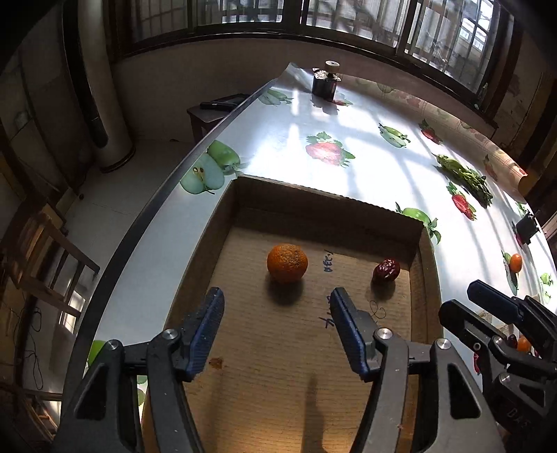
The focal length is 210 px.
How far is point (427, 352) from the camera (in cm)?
6.2
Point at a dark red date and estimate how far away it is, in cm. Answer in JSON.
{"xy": [385, 270], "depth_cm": 17.2}
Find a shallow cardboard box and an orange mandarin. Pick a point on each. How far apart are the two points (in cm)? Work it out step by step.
Shallow cardboard box: at (313, 196), depth ≈ 19.3 cm
Orange mandarin: at (287, 262), depth ≈ 16.1 cm
Gap in the image plane ≈ 6.2 cm
Depth gap = 19.3 - 16.1 = 3.2 cm
Distance = sqrt(gap in the image plane^2 + depth gap^2) = sqrt(6.2^2 + 3.2^2) = 7.0 cm
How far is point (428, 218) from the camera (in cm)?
23.9
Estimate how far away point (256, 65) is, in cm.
89.5
